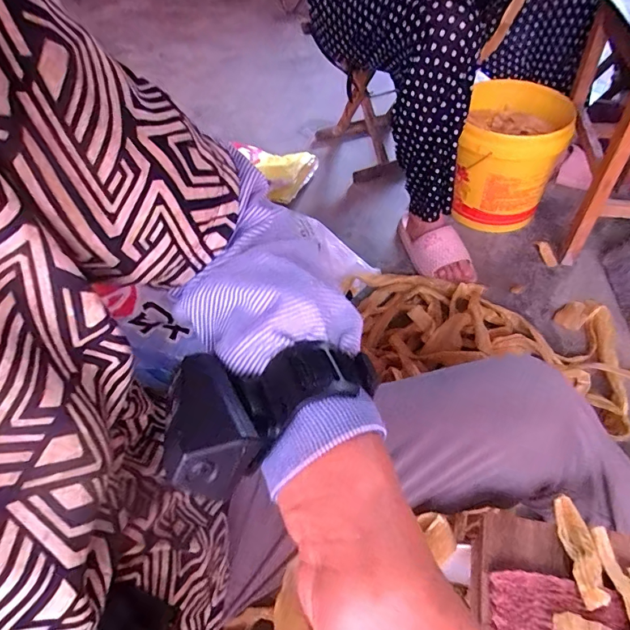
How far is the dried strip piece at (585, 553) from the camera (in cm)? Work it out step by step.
Edges: (560, 496), (602, 607)
Physical size: about 8.5 cm
Size in the image = sqrt((602 - 560)^2 + (607 - 496)^2) = 119 px
Focal length: about 430 px
Depth = focal length * physical size / size in the image = 430 * 8.5 / 119 = 30.7 cm
